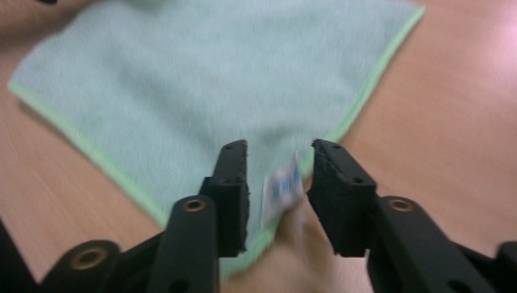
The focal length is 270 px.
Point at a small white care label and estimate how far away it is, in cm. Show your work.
Location: (281, 189)
Endpoints: (268, 176), (295, 205)
Size in the image = sqrt((295 - 268)^2 + (205 - 176)^2) = 40 px
Physical size: about 1.9 cm
Depth = focal length * physical size / size in the image = 270 * 1.9 / 40 = 12.8 cm
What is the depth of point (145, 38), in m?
0.22
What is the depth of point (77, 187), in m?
0.14
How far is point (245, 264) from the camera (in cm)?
11.1
